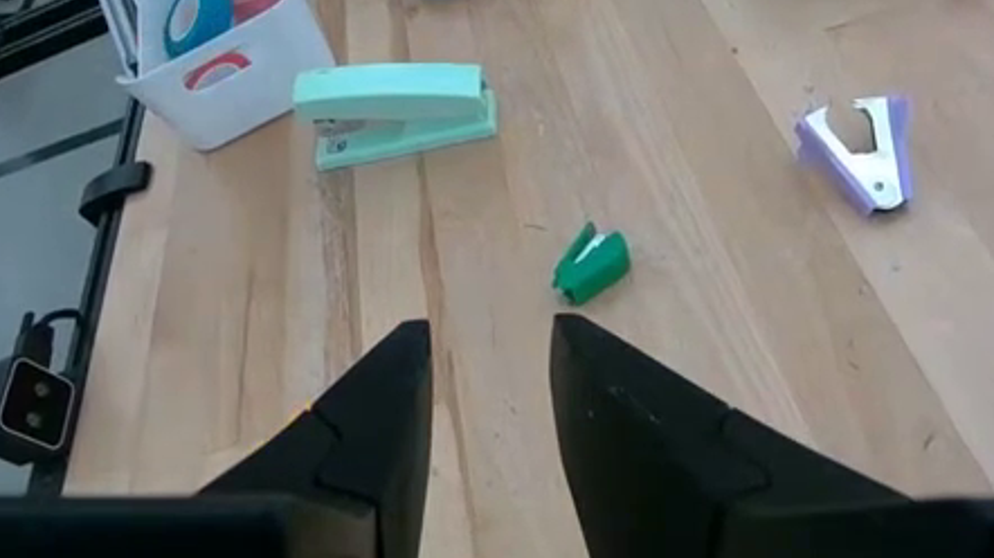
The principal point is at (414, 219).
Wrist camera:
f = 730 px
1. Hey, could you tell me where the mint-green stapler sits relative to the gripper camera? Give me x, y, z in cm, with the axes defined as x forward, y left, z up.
(42.6, 1.4, 6.4)
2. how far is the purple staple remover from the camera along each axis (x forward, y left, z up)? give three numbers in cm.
(32.0, -20.1, 1.9)
